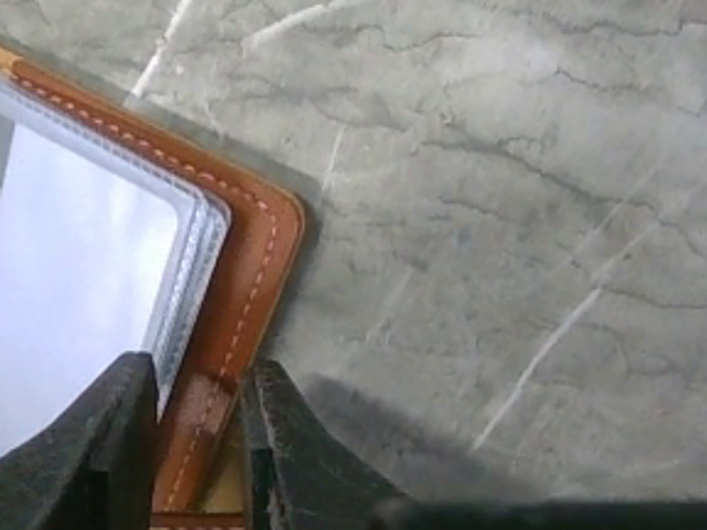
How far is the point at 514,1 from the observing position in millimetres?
135

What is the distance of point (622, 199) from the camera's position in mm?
137

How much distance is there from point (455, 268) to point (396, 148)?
20 mm

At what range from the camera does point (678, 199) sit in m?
0.135

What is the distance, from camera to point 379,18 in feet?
0.463

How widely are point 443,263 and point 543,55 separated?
0.033 m

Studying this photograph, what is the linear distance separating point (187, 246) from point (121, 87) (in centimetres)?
3.2

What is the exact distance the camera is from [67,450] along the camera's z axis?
101mm

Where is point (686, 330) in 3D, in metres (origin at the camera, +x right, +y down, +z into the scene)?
(0.045, 0.009, 0.138)

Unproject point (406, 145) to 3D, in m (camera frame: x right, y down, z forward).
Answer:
(0.007, -0.018, 0.144)

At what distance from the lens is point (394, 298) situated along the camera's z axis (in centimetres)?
15.0

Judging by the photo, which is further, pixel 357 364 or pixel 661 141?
pixel 357 364

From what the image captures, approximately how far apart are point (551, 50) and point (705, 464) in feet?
0.203

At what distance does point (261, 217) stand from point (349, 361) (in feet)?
0.090

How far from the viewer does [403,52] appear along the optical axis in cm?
14.1

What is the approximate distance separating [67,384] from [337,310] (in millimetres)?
49

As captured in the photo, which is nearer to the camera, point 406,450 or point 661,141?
point 661,141

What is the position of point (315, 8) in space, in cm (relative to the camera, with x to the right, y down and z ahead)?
(-0.6, -3.8, 14.4)

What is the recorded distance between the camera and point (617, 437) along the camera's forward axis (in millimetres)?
145

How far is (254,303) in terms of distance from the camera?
0.150m
